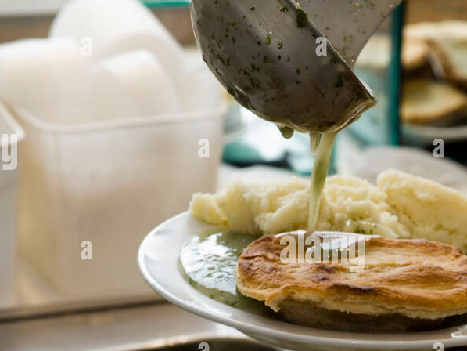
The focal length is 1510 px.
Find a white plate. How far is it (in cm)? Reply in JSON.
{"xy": [333, 341], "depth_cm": 78.5}
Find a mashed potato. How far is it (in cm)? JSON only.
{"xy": [363, 210], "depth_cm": 91.8}
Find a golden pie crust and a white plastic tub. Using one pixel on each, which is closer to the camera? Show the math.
Golden pie crust: pixel (366, 278), depth ≈ 82.6 cm
White plastic tub: pixel (108, 193), depth ≈ 116.6 cm
Depths: 82.6 < 116.6
Closer: golden pie crust
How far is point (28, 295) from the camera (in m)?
1.213
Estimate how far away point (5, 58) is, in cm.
117.5
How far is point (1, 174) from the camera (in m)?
1.111
